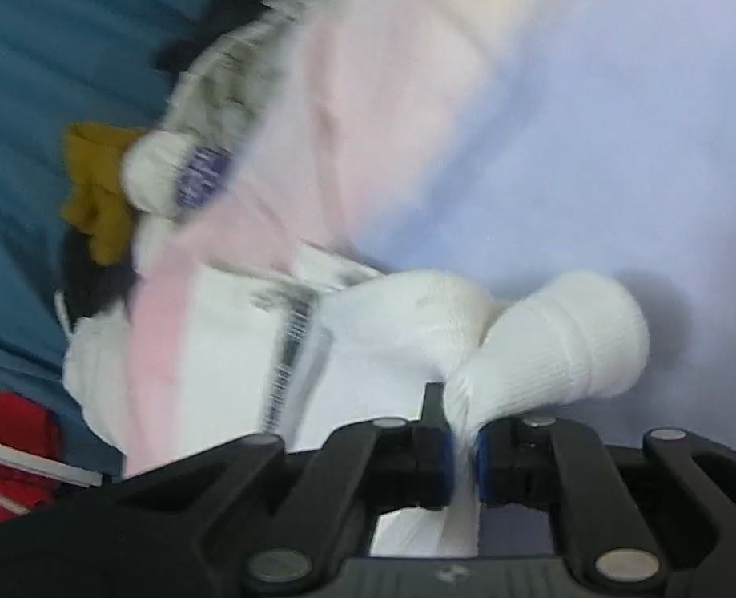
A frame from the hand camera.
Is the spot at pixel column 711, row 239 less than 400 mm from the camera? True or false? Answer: true
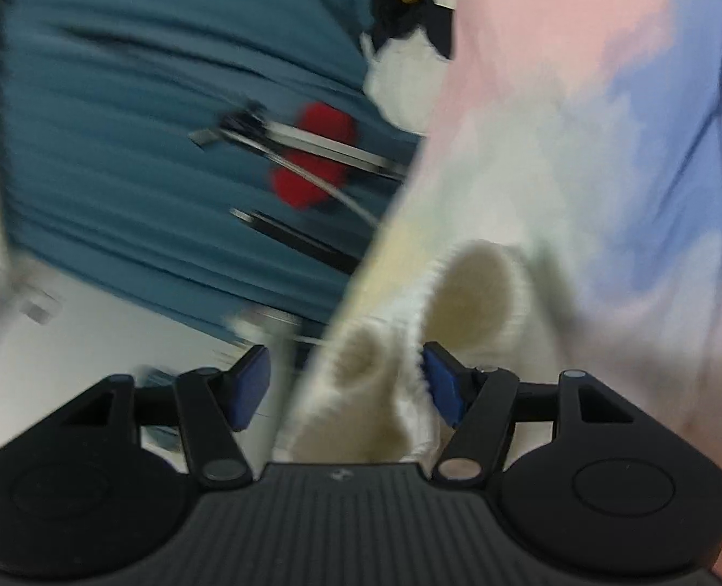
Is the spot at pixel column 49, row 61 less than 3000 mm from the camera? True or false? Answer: true
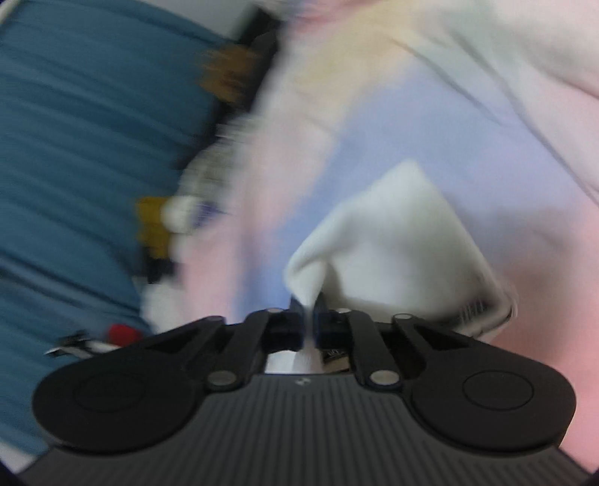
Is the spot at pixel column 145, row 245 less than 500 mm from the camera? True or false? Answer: false
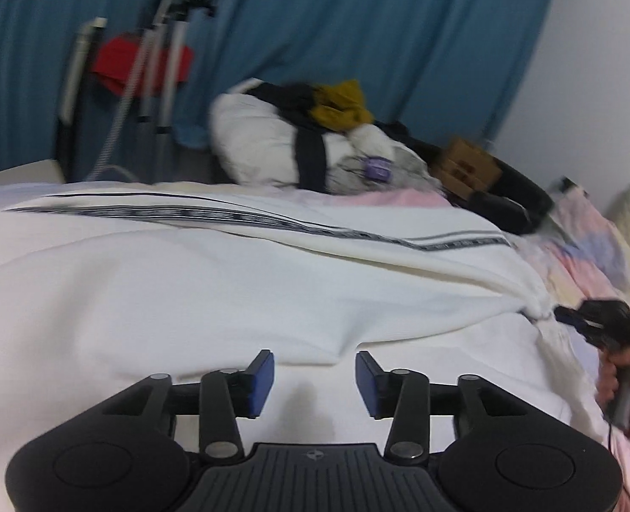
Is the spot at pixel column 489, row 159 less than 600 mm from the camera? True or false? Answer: false
